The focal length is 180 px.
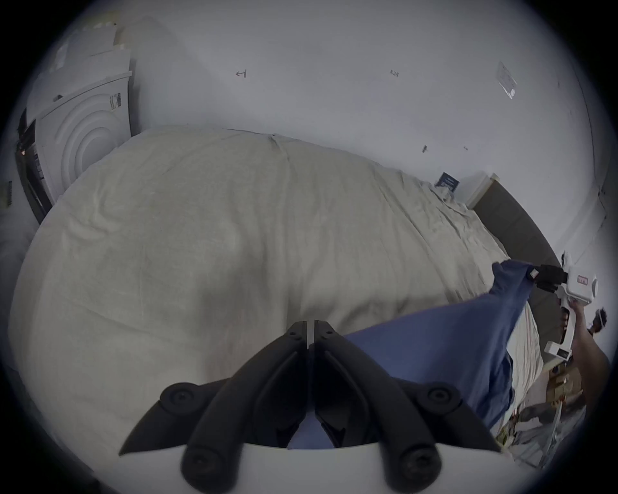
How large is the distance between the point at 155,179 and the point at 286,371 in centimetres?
48.5

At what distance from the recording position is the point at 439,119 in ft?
2.07

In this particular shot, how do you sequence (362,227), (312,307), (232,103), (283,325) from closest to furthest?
(283,325) < (312,307) < (362,227) < (232,103)

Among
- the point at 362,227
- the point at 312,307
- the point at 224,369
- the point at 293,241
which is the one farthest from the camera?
the point at 362,227

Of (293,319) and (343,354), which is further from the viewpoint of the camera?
(293,319)

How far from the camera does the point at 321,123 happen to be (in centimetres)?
71.8

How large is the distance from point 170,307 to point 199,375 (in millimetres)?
93

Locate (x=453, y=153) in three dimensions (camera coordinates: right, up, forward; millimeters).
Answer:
(849, 552, 761)

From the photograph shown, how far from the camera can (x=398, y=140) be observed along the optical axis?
2.473 feet

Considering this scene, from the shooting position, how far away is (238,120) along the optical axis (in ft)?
2.25

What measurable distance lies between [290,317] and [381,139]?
91.0cm

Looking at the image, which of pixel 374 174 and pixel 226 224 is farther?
pixel 374 174

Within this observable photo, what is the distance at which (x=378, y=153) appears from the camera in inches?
32.10

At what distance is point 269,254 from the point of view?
10.88 inches

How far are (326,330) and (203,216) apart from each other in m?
0.30

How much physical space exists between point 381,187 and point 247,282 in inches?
21.30

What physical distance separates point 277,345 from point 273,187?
37.3 cm

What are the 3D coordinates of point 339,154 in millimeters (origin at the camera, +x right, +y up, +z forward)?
(127, 393, 699)

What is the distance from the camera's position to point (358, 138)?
2.509 ft

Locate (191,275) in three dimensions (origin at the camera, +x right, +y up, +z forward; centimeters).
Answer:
(-16.4, -3.8, 21.9)

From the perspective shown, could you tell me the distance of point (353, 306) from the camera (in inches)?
10.22

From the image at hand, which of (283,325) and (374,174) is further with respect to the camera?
(374,174)

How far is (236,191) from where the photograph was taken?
0.36m
